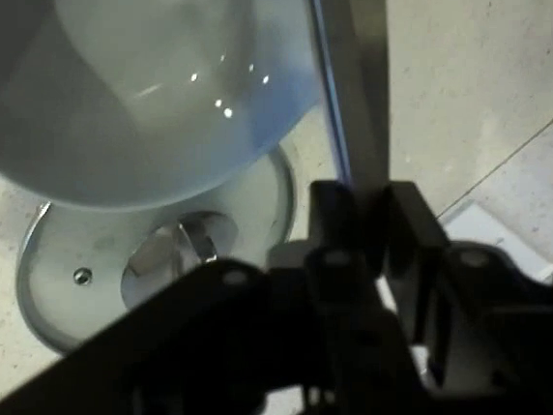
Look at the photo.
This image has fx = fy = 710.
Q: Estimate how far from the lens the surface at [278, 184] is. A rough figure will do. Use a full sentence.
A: Relative to the camera, the surface at [278, 184] sits at a depth of 0.43 meters.
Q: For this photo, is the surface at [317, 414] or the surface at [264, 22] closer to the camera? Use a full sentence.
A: Depth-wise, of the surface at [317, 414] and the surface at [264, 22], the nearer is the surface at [317, 414].
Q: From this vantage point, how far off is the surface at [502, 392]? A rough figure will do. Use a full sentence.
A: Seen from the camera, the surface at [502, 392] lies at a depth of 0.10 meters.
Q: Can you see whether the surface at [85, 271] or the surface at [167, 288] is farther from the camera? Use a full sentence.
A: Seen from the camera, of the surface at [85, 271] and the surface at [167, 288] the further one is the surface at [85, 271].
